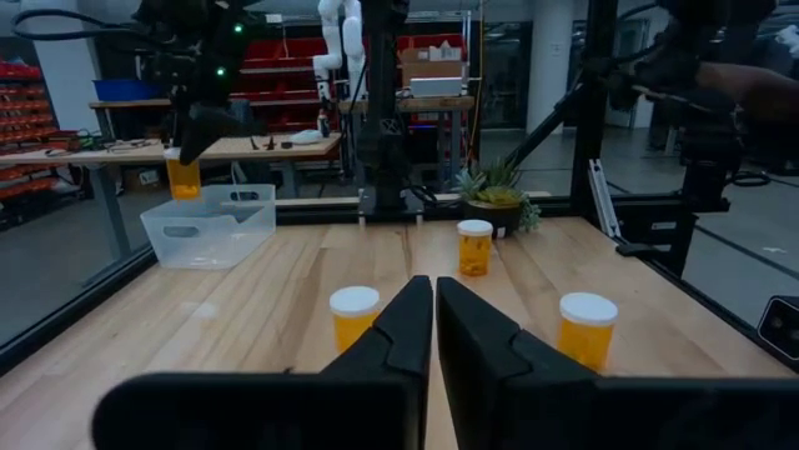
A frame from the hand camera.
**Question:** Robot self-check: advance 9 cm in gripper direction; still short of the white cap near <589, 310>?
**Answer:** Yes

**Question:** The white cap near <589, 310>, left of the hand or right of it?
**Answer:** right

